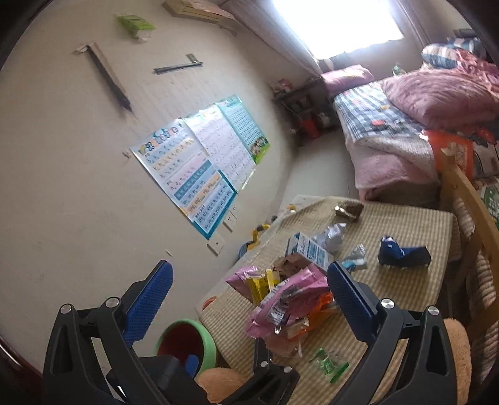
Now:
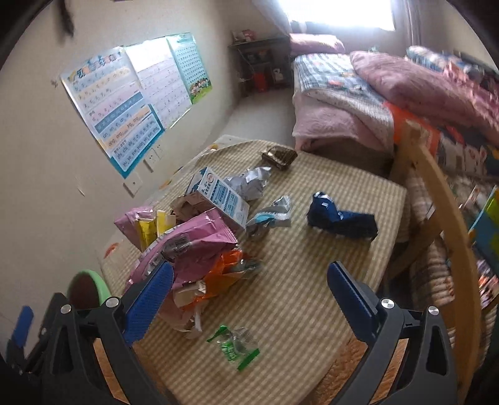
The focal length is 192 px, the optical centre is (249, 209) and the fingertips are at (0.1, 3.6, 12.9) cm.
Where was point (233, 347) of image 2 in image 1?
[330, 363]
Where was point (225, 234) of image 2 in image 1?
[323, 280]
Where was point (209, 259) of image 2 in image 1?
[313, 300]
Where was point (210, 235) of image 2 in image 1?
[313, 283]
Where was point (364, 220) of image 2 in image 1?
[420, 252]
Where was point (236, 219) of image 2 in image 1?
[325, 268]
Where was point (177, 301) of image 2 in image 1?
[289, 334]
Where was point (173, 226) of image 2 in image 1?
[282, 280]
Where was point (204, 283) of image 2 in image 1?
[307, 318]
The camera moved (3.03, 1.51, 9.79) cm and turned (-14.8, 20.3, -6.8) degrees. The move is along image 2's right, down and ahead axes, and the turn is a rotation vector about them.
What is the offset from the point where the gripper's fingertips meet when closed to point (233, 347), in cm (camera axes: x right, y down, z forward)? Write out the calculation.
Same point in image 1: (330, 363)
Lens distortion: too large to triangulate
Estimated depth ≈ 19.3 cm
Right of the camera ≈ -2.0 cm
Down from the camera ≈ 17.2 cm
From the fingertips = (right, down, depth) - fingertips = (-2.0, 17.2, 19.3) - (0.1, 3.6, 12.9) = (-2.1, 13.6, 6.4) cm
Between the fingers? no
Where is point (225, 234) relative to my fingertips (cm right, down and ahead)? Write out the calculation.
Same point in image 1: (323, 280)
Lens distortion: too large to triangulate
Estimated depth ≈ 21.5 cm
Right of the camera = (x - centre x) × depth / focal length = (225 - 249) × 21.5 / 192 = -2.7 cm
Down from the camera = (y - centre y) × depth / focal length = (234 - 209) × 21.5 / 192 = 2.8 cm
From the fingertips = (right, down, depth) - fingertips = (-2.7, 2.8, 21.5) - (0.1, 3.6, 12.9) = (-2.8, -0.8, 8.6) cm
Between the fingers? no
